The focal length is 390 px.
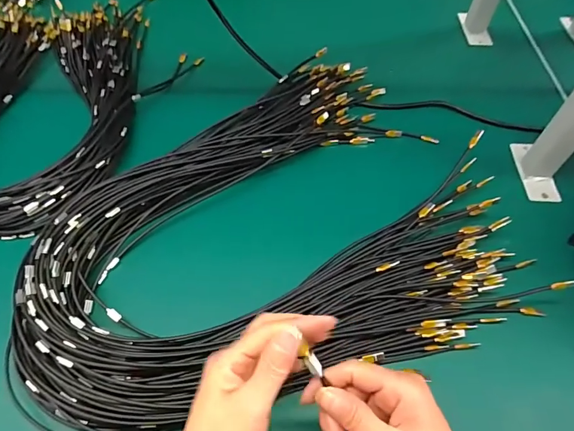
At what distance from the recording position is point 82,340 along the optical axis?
1.149 ft

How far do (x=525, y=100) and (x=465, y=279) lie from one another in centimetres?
37.3

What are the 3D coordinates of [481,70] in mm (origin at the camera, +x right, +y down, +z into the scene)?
(322, -236, 685)

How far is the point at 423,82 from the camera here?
0.684m

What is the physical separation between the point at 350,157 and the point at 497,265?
9.19 inches

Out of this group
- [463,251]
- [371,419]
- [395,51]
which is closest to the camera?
[371,419]

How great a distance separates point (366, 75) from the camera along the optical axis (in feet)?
2.168

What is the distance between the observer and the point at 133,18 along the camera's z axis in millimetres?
752

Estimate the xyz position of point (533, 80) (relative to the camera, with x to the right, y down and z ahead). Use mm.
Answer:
(385, -208, 650)

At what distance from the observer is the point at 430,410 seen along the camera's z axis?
9.15 inches

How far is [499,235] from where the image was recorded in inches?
18.67

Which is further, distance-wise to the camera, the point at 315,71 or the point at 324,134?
the point at 315,71

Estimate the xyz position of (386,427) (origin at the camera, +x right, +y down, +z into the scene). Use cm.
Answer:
(6.0, 12.9, 22.8)

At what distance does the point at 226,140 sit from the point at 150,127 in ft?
0.481

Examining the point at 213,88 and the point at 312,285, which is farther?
the point at 213,88

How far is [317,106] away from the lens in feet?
1.883

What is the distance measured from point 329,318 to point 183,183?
0.953ft

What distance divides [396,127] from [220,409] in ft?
1.541

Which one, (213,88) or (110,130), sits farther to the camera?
(213,88)

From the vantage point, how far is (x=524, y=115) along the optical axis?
0.614 metres

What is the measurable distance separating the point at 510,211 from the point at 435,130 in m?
0.154

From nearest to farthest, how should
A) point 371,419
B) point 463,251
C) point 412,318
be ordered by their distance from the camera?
point 371,419, point 412,318, point 463,251

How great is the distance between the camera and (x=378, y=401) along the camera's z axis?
24.8 centimetres
